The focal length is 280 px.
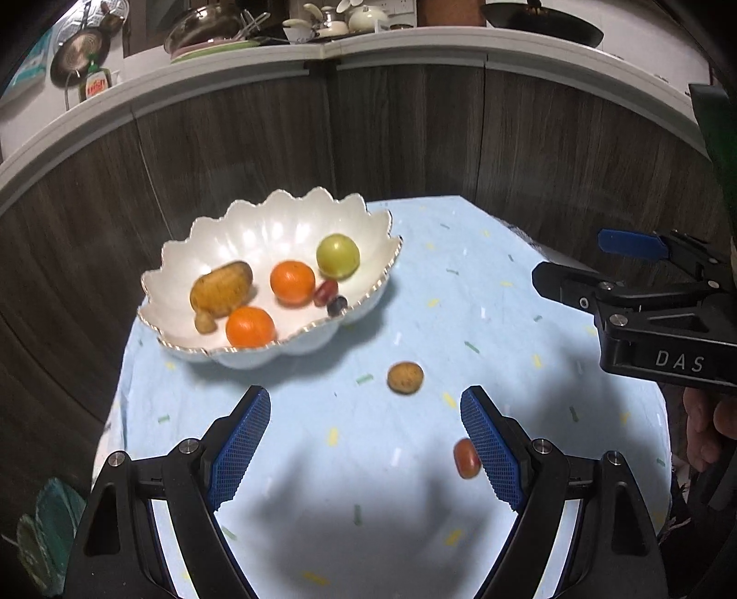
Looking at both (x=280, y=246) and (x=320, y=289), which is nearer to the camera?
(x=320, y=289)

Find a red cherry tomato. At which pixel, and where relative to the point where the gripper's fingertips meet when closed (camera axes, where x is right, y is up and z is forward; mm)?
(466,457), offset (70, -63, 35)

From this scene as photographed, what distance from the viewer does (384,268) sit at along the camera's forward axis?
24.2 centimetres

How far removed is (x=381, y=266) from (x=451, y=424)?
15.9cm

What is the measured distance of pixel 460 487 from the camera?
160mm

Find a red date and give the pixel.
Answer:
(326, 291)

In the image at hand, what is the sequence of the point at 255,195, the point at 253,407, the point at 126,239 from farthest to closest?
the point at 255,195, the point at 126,239, the point at 253,407

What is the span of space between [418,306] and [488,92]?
15.60 inches

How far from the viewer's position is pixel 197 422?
20.2 cm

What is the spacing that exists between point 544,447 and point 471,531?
0.403 ft

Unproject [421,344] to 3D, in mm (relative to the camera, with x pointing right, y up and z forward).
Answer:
(53, -28, 254)

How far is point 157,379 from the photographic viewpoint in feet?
0.752

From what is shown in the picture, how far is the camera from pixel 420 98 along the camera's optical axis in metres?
0.414

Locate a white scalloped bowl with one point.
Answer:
(277, 221)

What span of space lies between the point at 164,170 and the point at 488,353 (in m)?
0.559

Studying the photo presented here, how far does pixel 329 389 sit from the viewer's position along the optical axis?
0.228 m

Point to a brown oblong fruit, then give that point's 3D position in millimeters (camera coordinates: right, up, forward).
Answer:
(221, 289), at (-144, 25, 261)

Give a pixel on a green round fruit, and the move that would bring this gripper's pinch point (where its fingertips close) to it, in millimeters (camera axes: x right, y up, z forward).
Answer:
[337, 256], offset (-27, 95, 162)

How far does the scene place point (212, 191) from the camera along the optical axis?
0.458 metres

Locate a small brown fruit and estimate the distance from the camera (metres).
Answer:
(404,378), 0.209 metres

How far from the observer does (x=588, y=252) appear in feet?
1.249

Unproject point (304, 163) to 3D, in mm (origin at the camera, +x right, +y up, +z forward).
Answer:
(-142, 359, 596)

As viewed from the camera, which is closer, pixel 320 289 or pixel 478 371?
pixel 478 371
